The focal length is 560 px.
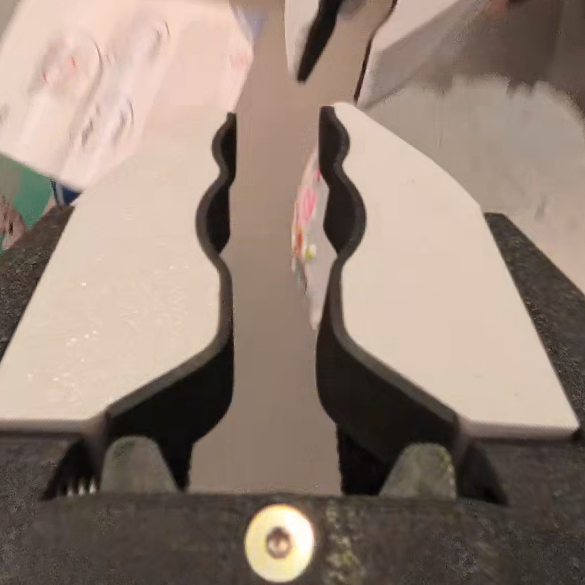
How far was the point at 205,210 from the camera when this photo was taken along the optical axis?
93mm

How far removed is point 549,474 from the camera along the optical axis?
6.6cm

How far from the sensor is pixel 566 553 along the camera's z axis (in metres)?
0.057

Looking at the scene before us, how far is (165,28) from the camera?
35.8 centimetres

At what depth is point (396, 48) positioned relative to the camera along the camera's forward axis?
0.552 feet

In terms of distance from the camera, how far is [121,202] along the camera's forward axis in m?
0.094

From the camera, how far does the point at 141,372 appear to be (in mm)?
72
